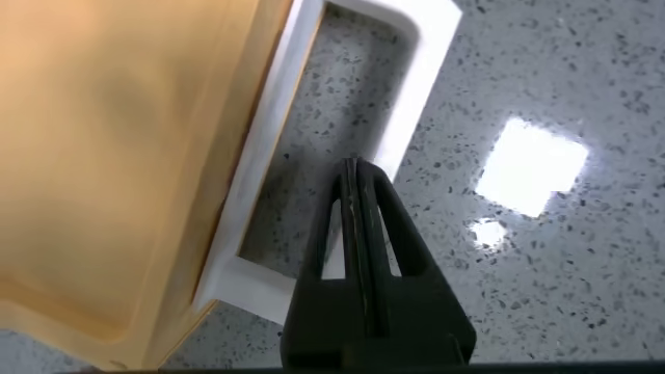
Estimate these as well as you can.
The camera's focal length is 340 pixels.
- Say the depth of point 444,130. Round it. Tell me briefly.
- Depth: 0.16 m.
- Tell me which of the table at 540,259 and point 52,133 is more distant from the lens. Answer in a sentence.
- The table at 540,259 is deeper.
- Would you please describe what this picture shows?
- A black gripper is positioned over a white, handle-shaped frame beside an orange-tan panelled object, with a shiny speckled grey surface around them.
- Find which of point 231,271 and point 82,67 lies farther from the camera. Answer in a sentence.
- That would be point 231,271.
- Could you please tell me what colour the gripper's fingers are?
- The gripper's fingers are black.
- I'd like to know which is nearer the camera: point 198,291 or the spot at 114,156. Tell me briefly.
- Going with the spot at 114,156.
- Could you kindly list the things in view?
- Black gripper, white handle-like frame, orange-tan panelled object, speckled grey surface.
